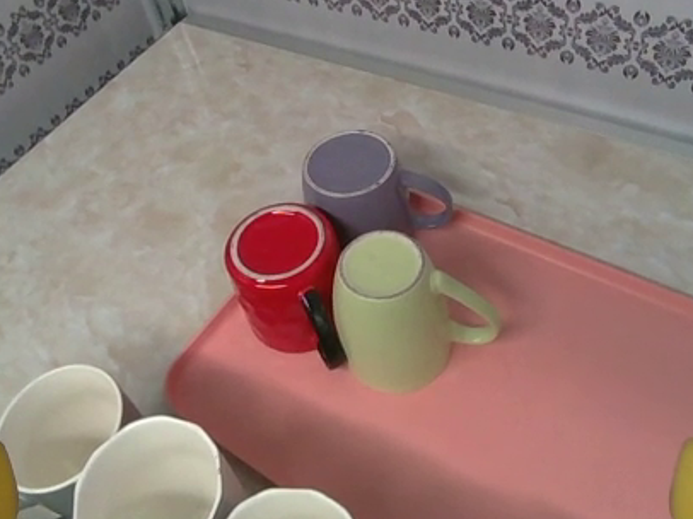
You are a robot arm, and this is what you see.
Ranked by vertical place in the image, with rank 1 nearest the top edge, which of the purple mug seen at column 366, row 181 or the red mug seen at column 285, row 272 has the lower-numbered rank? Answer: The purple mug.
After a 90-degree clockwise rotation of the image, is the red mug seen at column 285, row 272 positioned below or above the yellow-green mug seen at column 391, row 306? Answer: Above.
